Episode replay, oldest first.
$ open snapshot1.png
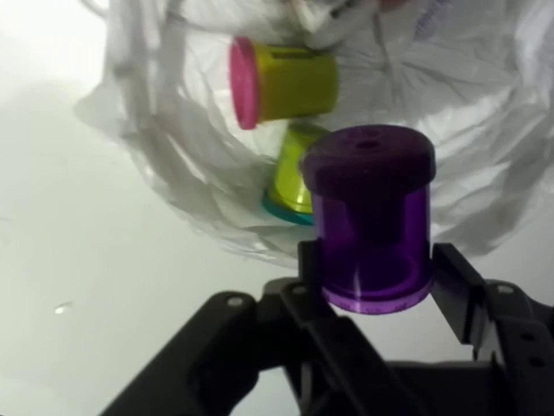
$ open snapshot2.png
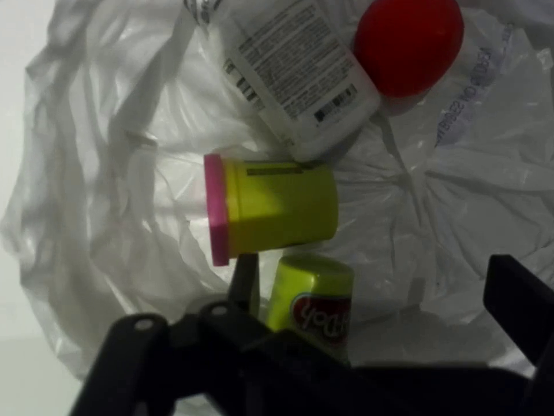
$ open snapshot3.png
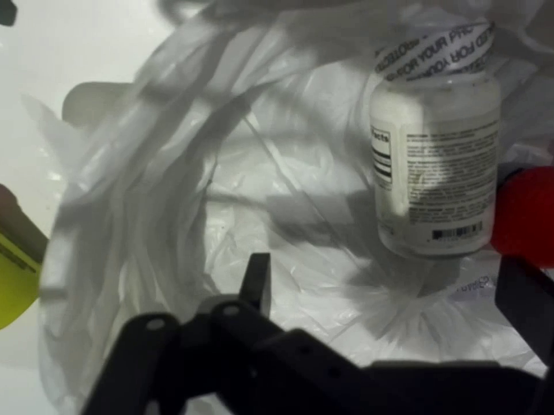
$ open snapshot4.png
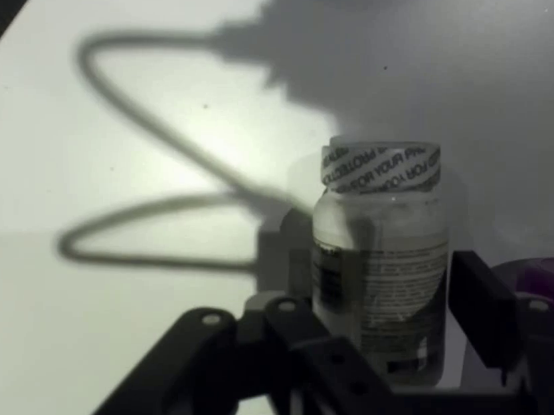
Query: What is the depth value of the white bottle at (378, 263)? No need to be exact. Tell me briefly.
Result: About 0.14 m.
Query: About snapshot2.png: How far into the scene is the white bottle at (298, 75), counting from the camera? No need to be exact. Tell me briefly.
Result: It's roughly 0.15 m from the lens.
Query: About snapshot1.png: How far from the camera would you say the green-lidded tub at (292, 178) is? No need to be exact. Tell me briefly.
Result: Maybe 0.25 m.
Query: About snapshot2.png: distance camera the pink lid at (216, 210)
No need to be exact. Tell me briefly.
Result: Around 0.17 m.
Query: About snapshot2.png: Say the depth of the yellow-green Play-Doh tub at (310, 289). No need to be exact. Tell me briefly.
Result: Somewhere near 0.18 m.
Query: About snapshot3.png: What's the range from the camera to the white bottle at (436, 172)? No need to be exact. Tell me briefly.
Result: About 0.14 m from the camera.
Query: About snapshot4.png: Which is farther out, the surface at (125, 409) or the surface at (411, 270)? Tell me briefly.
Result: The surface at (411, 270) is more distant.
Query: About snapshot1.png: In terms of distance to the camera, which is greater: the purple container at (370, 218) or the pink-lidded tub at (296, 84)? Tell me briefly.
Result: The pink-lidded tub.
